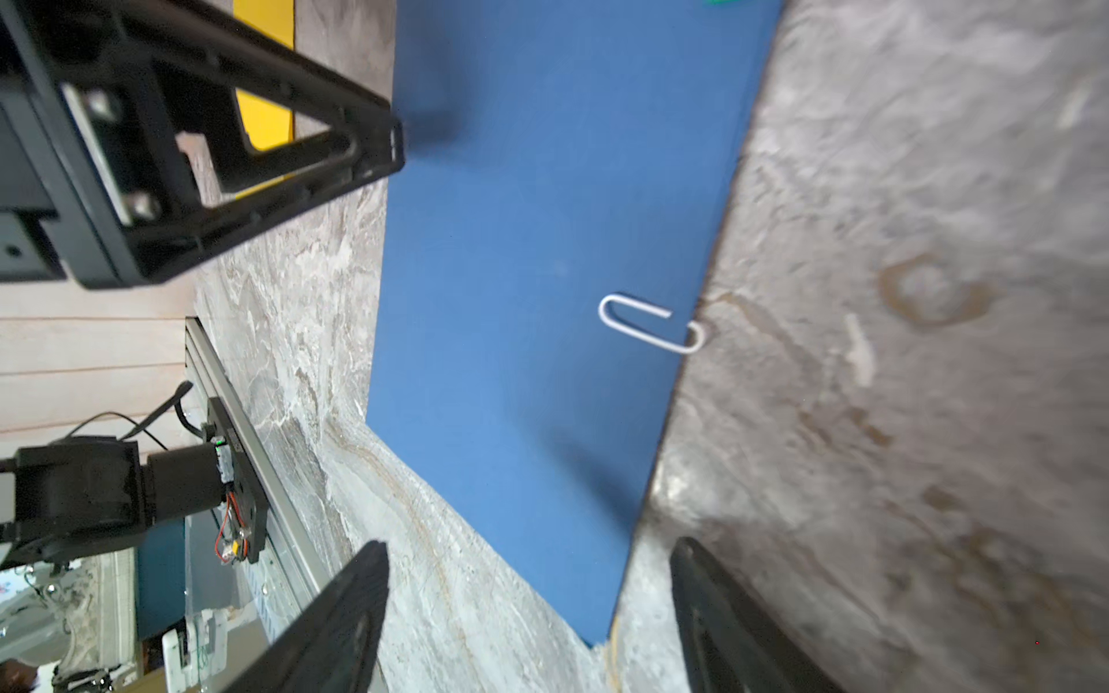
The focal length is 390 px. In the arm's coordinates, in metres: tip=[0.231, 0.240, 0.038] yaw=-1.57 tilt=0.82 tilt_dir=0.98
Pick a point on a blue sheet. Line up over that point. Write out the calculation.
Blue sheet: pixel (575, 109)
Where the gripper would land: (597, 519)
Gap right in the picture: about -0.008 m
Gap up in the picture: about 0.113 m
Picture right, in the arm's axes = (cos(yaw), sin(yaw)) = (cos(-1.57), sin(-1.57)) = (0.001, -1.000)
Picture up, in the arm's axes = (-sin(yaw), cos(yaw)) = (1.000, 0.001)
Move = gap right * picture right + gap up * picture up = -0.008 * (0.001, -1.000) + 0.113 * (1.000, 0.001) = (0.113, 0.008) m
New position = tip + move = (0.231, 0.240) + (0.113, 0.008) = (0.344, 0.248) m
Length of the move = sqrt(0.113^2 + 0.008^2) = 0.113 m
Lined up before the move (within 0.02 m)? 0.113 >= 0.02, so no
